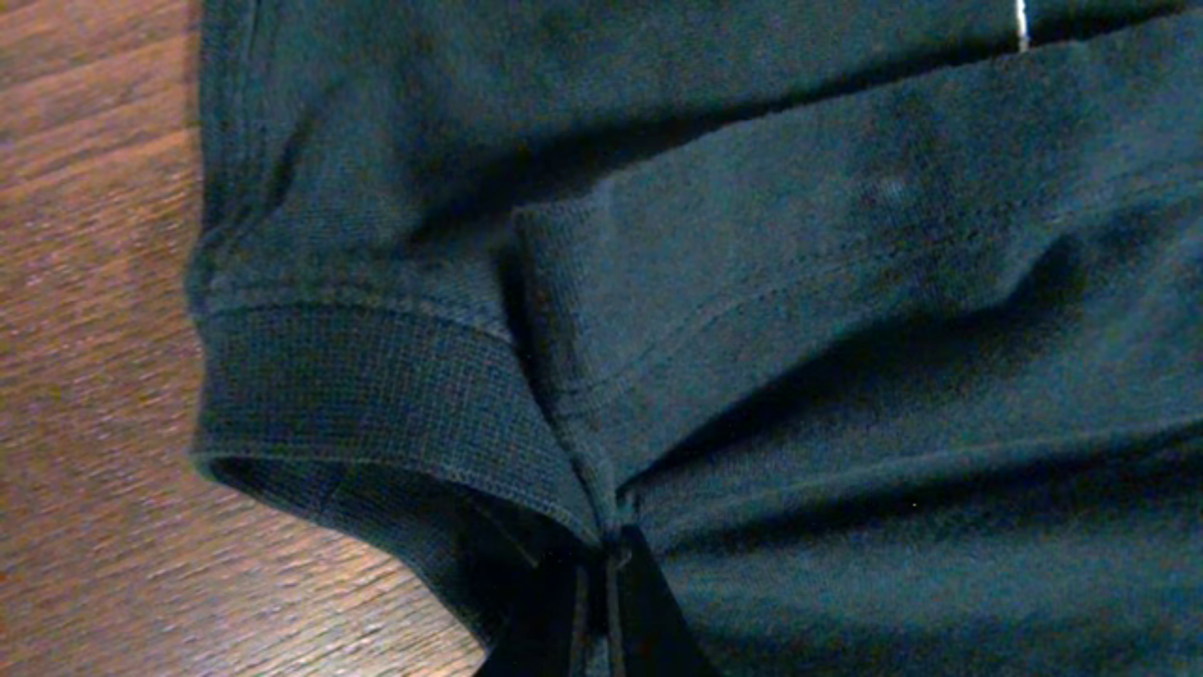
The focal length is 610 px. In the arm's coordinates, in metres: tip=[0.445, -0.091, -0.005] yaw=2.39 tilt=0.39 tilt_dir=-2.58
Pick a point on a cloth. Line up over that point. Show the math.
Cloth: at (720, 273)
Going straight down, the gripper lands at: (594, 537)
Error right in the picture ≈ 0.021 m
Error up in the picture ≈ 0.045 m
Picture right, in the arm's axes = (cos(yaw), sin(yaw)) = (cos(2.39), sin(2.39)) = (-0.731, 0.683)
Picture up, in the arm's axes = (-sin(yaw), cos(yaw)) = (-0.683, -0.731)
Move = error right * picture right + error up * picture up = 0.021 * (-0.731, 0.683) + 0.045 * (-0.683, -0.731) = (-0.046, -0.019) m
Goal = tip + move = (0.445, -0.091) + (-0.046, -0.019) = (0.399, -0.110) m
Length of the move = sqrt((-0.046)^2 + (-0.019)^2) = 0.050 m
Already lined up (within 0.02 m)? 0.050 >= 0.02, so no
